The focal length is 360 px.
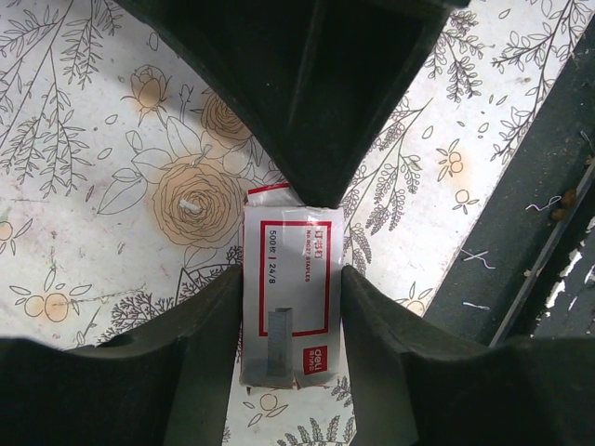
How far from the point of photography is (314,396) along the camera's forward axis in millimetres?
153

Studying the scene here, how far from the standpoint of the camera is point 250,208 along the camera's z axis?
130mm

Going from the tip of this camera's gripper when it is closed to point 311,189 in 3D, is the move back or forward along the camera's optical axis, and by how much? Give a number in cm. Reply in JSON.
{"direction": "back", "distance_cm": 2.3}

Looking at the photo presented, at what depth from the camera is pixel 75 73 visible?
0.161m

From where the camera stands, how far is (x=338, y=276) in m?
0.135

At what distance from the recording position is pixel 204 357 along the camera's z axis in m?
0.085

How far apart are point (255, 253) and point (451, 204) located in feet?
0.280

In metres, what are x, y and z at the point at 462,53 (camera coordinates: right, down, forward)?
(0.070, -0.075, 0.154)

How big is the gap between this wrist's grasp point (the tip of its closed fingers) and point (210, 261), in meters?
0.036

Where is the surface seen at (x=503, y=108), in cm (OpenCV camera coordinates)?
(8.7, -5.1, 15.3)

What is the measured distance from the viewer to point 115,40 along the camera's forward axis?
161mm

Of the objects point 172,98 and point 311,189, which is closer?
point 311,189

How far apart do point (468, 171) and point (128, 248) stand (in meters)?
0.150

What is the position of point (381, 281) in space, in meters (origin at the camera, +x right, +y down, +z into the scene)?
(0.035, 0.022, 0.153)

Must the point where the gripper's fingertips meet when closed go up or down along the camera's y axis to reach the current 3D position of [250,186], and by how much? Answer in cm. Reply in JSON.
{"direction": "up", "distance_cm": 3.7}

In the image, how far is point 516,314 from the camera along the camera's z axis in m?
0.163

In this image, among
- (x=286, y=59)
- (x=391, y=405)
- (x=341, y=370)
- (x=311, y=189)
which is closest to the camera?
(x=391, y=405)

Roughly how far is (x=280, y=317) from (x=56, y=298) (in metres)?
0.104

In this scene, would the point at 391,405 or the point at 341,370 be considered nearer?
the point at 391,405

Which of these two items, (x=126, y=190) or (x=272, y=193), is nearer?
(x=272, y=193)

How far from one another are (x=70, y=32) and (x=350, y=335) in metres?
0.179

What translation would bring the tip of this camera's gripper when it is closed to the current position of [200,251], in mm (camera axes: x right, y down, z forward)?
(-39, -8, 7)

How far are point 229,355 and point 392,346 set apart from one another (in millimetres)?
62

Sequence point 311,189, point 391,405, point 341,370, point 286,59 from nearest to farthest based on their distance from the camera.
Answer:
point 391,405, point 286,59, point 311,189, point 341,370

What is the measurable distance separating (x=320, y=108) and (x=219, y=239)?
7.9 cm

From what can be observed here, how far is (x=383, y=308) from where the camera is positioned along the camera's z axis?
0.097 m

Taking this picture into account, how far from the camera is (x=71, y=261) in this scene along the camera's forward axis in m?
0.159
